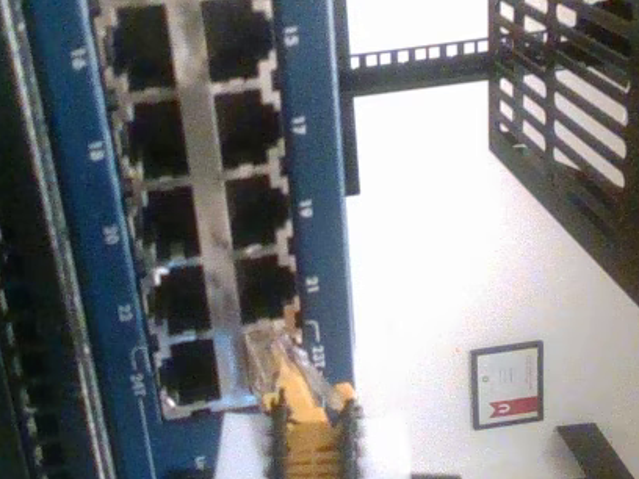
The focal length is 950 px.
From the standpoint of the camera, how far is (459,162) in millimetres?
2867

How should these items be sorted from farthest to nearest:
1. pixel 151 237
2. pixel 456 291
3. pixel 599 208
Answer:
1. pixel 456 291
2. pixel 599 208
3. pixel 151 237

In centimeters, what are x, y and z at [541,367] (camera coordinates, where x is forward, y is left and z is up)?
(341.5, -79.1, -45.5)

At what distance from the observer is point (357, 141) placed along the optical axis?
2.79 metres

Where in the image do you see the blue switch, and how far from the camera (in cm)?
(281, 44), 14.3 cm

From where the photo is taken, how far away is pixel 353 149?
9.110 ft

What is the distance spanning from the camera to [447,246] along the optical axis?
3009 millimetres

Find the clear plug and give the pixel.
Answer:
(277, 363)

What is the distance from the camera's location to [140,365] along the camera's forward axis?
0.528ft

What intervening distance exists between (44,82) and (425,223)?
283.9cm

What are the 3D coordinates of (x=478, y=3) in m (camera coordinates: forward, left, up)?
(2.742, -0.457, 0.678)

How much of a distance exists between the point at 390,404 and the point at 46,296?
325.7 centimetres

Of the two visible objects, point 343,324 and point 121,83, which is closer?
point 121,83

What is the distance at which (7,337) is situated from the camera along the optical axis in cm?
14.3

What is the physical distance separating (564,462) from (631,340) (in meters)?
0.57

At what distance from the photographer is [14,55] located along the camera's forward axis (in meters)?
0.13

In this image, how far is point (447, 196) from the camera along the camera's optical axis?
291.8cm

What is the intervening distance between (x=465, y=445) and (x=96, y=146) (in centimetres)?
347.0

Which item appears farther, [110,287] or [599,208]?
[599,208]
